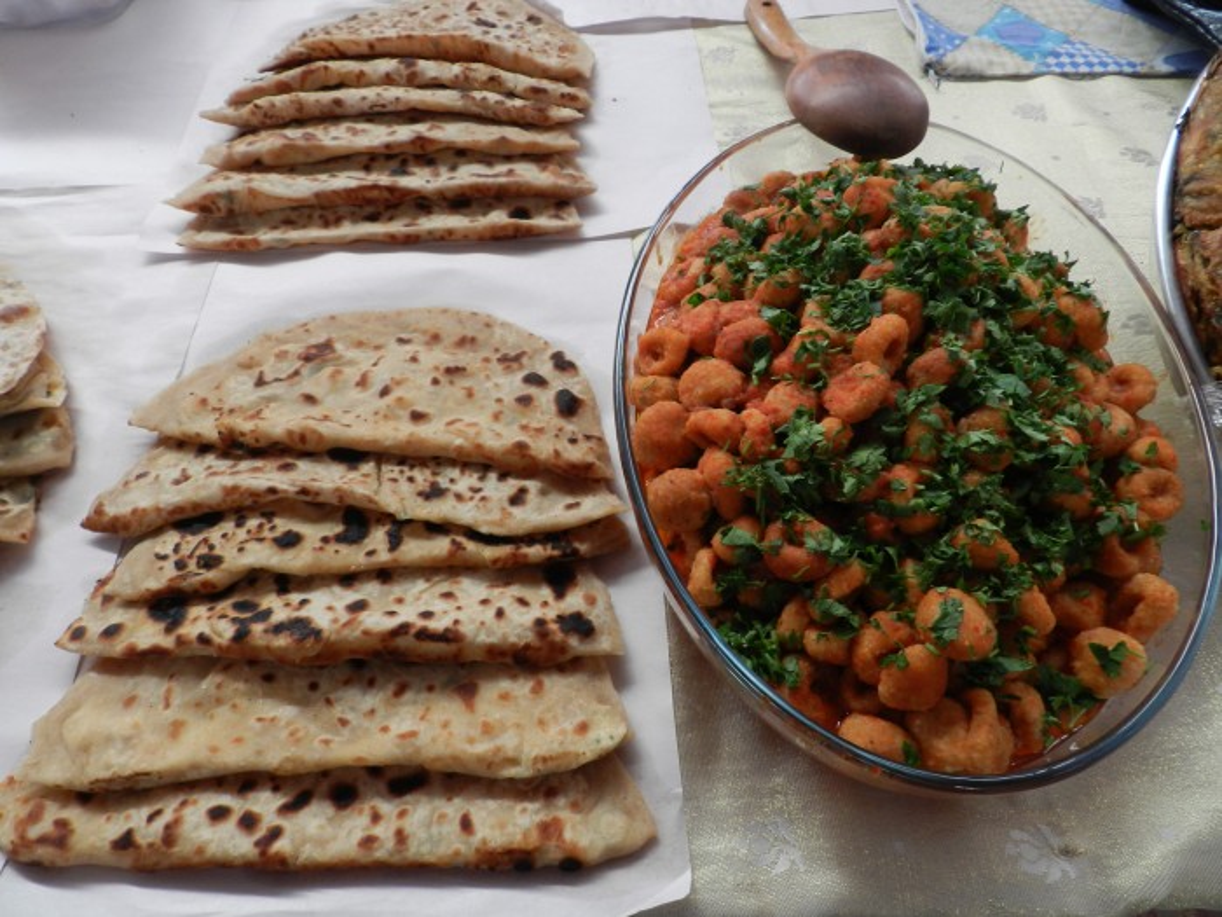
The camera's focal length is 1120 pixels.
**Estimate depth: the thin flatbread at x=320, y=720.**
About 45.6 centimeters.

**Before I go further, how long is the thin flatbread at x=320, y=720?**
Estimated 24.0 centimeters.

